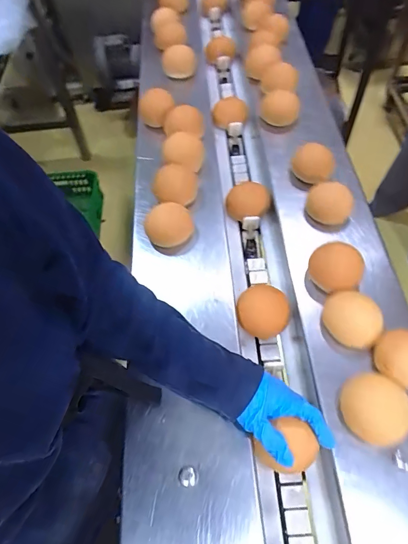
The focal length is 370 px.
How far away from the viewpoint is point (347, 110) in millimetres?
1663

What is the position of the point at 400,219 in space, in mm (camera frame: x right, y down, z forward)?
(964, -258, 1796)

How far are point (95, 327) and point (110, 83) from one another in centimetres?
185.0

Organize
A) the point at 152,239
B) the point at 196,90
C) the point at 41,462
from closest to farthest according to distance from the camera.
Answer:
the point at 41,462
the point at 152,239
the point at 196,90

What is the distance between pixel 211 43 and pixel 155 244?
647 millimetres

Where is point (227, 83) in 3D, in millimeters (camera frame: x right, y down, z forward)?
(56, -457, 886)

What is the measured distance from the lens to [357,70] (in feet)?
7.235

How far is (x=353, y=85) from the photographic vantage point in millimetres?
2143

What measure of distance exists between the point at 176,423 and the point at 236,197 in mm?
395

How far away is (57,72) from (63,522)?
190.5 centimetres

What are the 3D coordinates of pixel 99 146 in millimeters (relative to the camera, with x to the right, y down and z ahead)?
(-602, -724, 2114)

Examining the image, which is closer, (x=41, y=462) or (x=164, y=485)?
(x=41, y=462)

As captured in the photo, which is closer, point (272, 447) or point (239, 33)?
point (272, 447)

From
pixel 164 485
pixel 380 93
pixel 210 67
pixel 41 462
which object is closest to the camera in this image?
pixel 41 462

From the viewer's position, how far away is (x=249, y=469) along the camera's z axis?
1.415ft

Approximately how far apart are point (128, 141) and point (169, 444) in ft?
6.237

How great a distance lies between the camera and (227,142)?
0.805m

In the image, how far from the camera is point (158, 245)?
597 mm

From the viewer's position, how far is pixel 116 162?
2042mm

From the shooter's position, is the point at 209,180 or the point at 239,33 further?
the point at 239,33

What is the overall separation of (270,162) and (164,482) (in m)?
0.566

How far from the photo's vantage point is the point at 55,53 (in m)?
1.693

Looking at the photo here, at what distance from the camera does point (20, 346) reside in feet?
0.838
